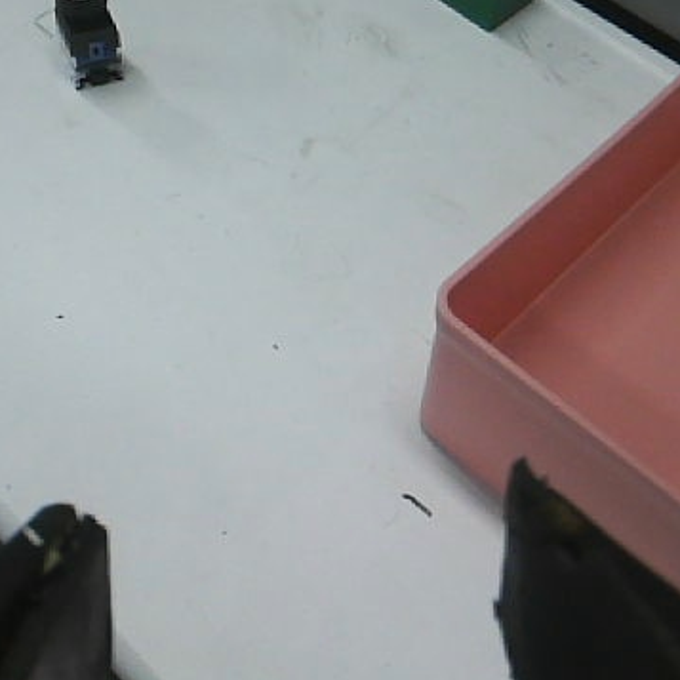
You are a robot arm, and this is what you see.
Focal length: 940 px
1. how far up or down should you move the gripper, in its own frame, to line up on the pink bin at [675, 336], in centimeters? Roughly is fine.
11 centimeters down
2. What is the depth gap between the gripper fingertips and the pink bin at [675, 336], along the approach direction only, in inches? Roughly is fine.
13 inches
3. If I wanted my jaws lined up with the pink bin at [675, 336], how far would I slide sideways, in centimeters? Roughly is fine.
19 centimeters right
